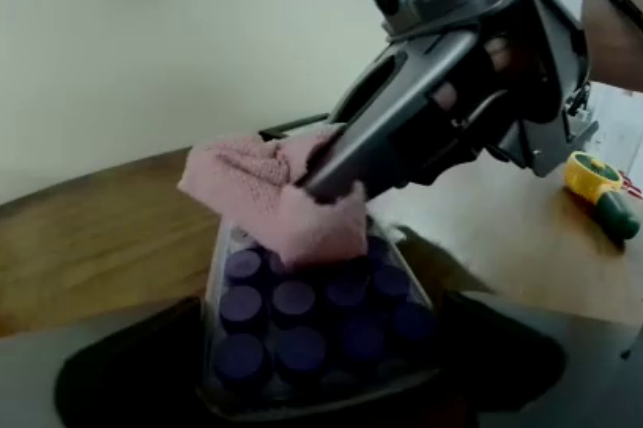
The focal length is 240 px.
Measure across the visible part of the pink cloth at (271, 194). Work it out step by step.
Real span ≈ 5.0 cm
Endpoints: (267, 143), (277, 251)
Span in pixels = √((277 − 267)² + (251 − 143)²) = 108 px
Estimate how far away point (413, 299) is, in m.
0.102
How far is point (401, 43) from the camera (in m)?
0.119
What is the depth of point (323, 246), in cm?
9.5
